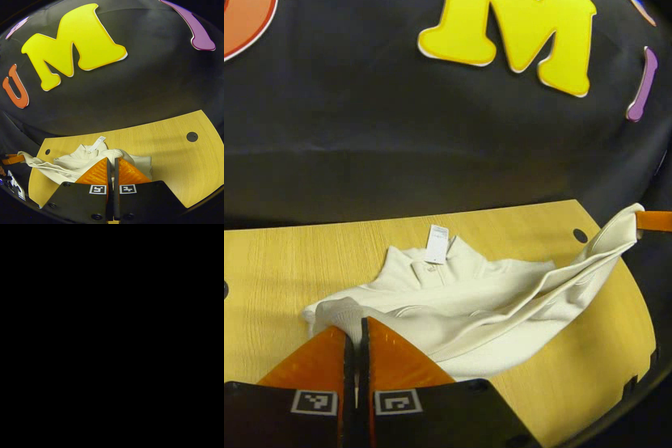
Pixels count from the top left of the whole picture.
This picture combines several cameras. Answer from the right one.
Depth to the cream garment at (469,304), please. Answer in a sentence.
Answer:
The camera is 397 mm from the cream garment at (469,304).
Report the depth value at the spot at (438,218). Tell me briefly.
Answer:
Roughly 535 mm from the viewpoint.
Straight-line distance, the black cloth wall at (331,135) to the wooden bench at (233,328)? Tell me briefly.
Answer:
approx 349 mm
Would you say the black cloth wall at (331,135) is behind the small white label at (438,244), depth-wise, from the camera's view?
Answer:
nope
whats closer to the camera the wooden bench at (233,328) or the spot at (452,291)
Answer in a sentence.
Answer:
The wooden bench at (233,328) sits closer.
